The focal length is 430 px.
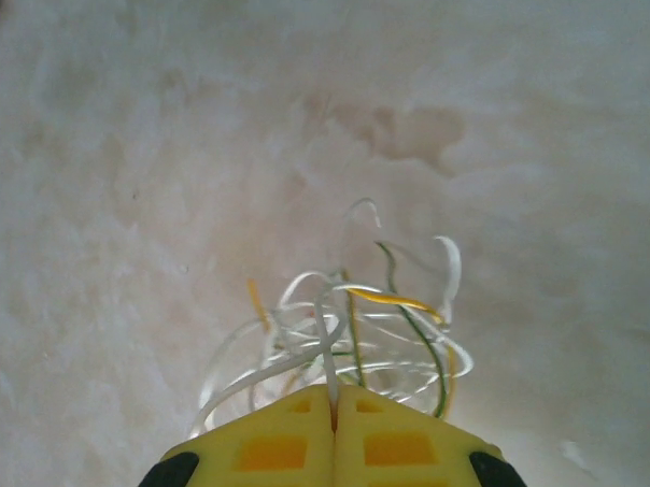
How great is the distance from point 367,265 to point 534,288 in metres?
0.06

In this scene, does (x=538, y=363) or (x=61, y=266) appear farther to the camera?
(x=61, y=266)

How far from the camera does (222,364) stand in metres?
0.19

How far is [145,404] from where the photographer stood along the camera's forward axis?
0.678 ft

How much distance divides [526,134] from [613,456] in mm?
112

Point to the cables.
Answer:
(351, 326)

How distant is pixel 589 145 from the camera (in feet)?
0.49

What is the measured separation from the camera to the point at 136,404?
8.22 inches

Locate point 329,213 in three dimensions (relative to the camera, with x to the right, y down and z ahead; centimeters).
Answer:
(0.2, -1.3, 18.5)

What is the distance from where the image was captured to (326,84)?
0.646 feet

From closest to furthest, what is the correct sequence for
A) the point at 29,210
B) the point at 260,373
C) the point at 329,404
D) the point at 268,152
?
1. the point at 329,404
2. the point at 260,373
3. the point at 268,152
4. the point at 29,210

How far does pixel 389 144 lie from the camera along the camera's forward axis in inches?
7.06

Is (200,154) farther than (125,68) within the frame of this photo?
No

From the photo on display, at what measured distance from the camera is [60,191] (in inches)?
10.30

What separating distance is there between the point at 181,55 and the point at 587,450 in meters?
0.26

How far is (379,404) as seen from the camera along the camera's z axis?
0.08 m

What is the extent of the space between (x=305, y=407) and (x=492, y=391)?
0.09m

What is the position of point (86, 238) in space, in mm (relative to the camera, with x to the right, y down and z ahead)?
(-138, -3, 245)
